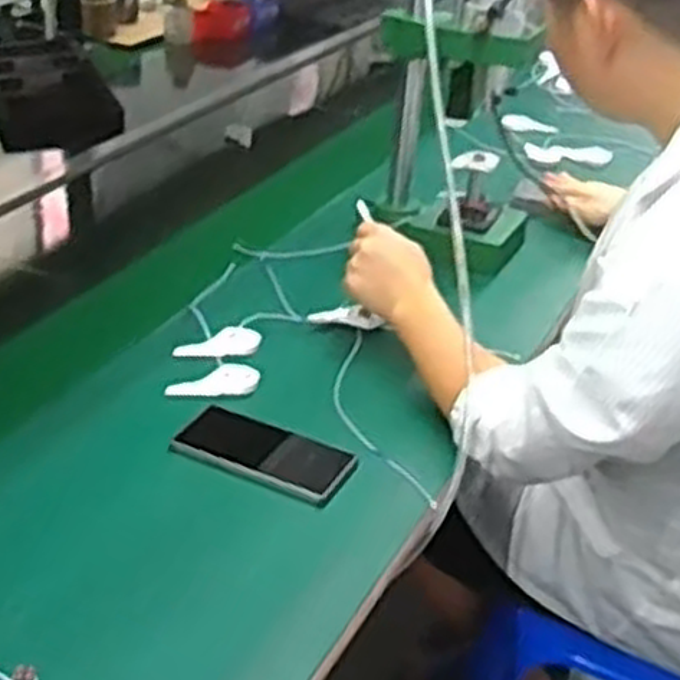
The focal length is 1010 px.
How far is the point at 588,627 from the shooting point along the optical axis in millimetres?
1132

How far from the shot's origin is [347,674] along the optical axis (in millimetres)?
1327

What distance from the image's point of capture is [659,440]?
86.3 cm

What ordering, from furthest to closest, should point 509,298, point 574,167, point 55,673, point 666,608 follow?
point 574,167, point 509,298, point 666,608, point 55,673

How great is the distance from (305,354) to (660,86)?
0.441 meters

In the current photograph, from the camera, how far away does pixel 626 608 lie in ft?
3.582

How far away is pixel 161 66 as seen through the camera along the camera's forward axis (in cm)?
237.1

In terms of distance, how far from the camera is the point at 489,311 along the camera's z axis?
1275 millimetres

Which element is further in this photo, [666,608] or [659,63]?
[666,608]

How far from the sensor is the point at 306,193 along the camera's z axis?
58.57 inches

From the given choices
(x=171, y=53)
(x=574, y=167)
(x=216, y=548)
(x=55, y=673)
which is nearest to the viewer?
(x=55, y=673)

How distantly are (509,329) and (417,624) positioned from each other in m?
0.430

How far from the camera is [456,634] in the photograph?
1319mm

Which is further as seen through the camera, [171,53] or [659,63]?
[171,53]

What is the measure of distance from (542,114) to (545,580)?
1.076m

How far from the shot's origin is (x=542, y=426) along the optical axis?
0.896 meters

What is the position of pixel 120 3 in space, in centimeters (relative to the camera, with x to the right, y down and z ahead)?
(-51.4, -78.3, 234.2)

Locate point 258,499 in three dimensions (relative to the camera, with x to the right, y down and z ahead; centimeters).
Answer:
(-7.4, 14.3, 89.4)

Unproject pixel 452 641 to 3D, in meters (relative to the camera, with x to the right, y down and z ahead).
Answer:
(0.147, 0.402, 1.352)

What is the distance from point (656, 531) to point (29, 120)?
1.325 meters

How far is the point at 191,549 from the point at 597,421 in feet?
1.150

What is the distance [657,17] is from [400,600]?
2.688 feet
